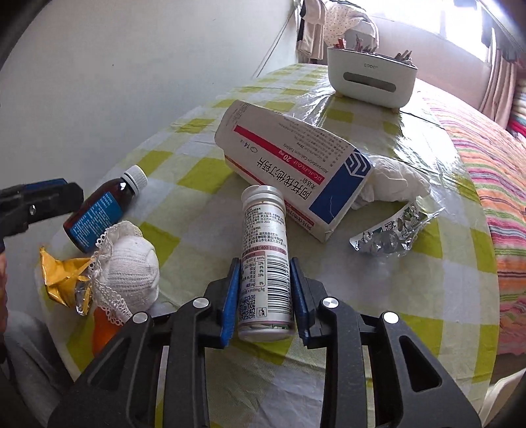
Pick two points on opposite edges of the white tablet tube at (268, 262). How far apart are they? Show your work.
Physical span ≈ 2.5 cm
Edge pixels: (241, 264), (288, 261)
Span in the image = √((288 - 241)² + (264 - 261)²) = 47 px
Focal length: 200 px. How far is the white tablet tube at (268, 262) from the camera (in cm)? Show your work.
Depth = focal length · physical span / span in the image = 200 · 2.5 / 47 = 10.6 cm
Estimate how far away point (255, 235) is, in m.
0.113
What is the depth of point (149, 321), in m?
0.062
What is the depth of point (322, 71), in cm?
59.0
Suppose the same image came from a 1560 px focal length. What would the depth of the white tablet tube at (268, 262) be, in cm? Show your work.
Depth = focal length · physical span / span in the image = 1560 · 2.5 / 47 = 83.0 cm
